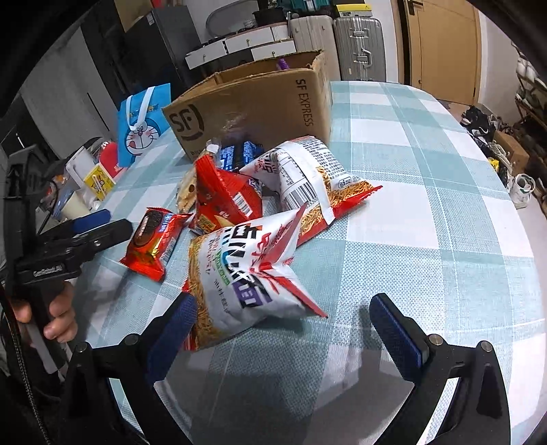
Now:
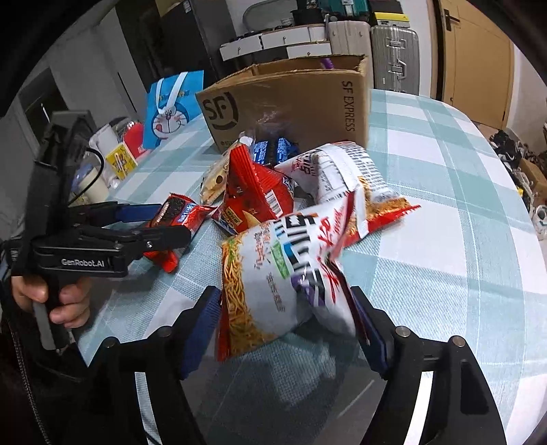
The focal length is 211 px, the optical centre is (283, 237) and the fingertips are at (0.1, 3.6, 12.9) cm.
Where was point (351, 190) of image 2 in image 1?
[311, 181]
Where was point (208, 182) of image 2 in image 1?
[182, 192]
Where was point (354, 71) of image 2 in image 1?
[306, 68]
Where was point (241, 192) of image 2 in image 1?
[211, 198]
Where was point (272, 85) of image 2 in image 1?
[231, 93]
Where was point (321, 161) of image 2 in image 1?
[280, 158]
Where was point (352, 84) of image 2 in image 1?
[305, 82]
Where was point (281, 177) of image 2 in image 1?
[247, 179]
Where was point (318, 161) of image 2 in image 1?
[277, 159]
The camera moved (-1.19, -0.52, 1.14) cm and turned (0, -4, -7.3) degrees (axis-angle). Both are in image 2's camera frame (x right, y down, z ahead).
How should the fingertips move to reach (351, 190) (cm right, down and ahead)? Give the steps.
Match in image 1: (311, 181)
Lens distortion: too large to triangulate
Depth by eye ≈ 14.1 cm
Right of the camera ≈ 4.8 cm
Down from the camera ≈ -3.3 cm
Offset = (right, down, depth) - fingertips = (4.8, -3.3, 14.1) - (0.1, 3.6, 12.9) = (4.7, -6.9, 1.2) cm
If I closed now, would that point be between the fingertips? no
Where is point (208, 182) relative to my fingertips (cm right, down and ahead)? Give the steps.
Match in image 1: (182, 192)
Lens distortion: too large to triangulate
Depth by eye ≈ 22.2 cm
Right of the camera ≈ -8.4 cm
Down from the camera ≈ -6.1 cm
Offset = (right, down, depth) - fingertips = (-8.4, -6.1, 22.2) - (0.1, 3.6, 12.9) = (-8.5, -9.7, 9.3) cm
If I closed now, would that point be between the fingertips? no
